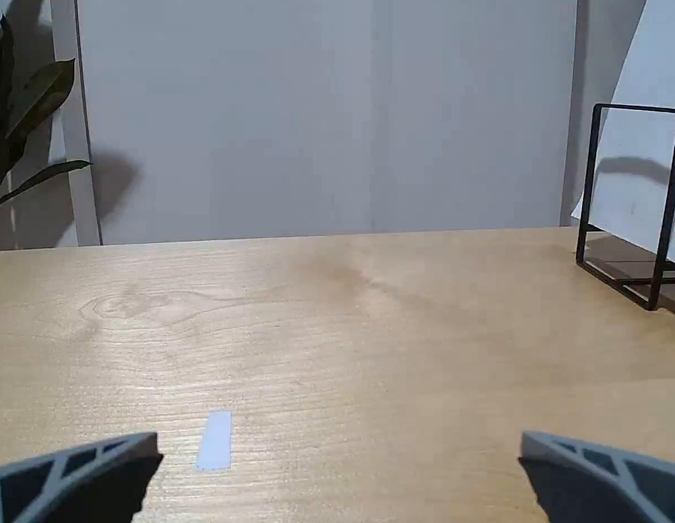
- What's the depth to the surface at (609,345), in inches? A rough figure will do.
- 13 in.
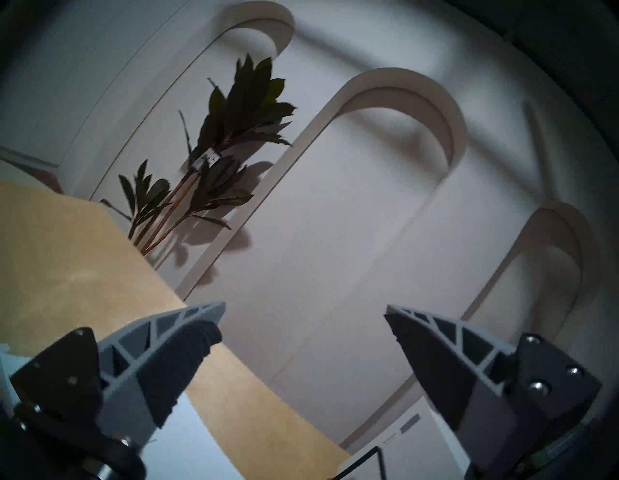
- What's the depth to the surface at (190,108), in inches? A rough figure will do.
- 66 in.
